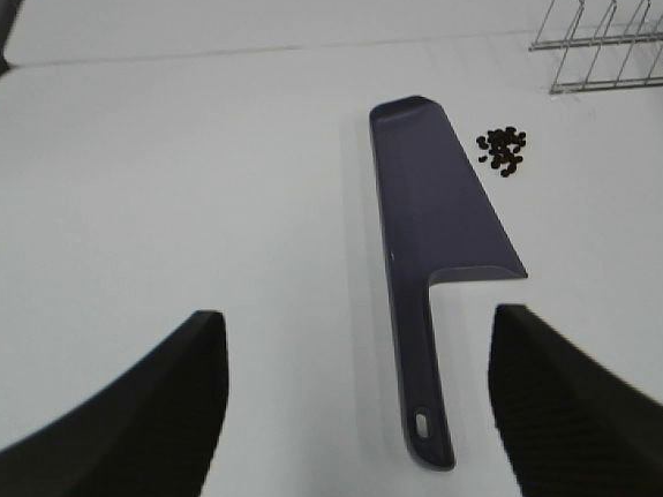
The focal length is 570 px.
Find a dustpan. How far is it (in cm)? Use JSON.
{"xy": [439, 200], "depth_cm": 50.3}
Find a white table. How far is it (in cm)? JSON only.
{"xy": [163, 178], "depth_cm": 51.1}
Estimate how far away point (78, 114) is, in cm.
55.6
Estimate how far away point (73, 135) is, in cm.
53.9
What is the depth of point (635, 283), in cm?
46.5
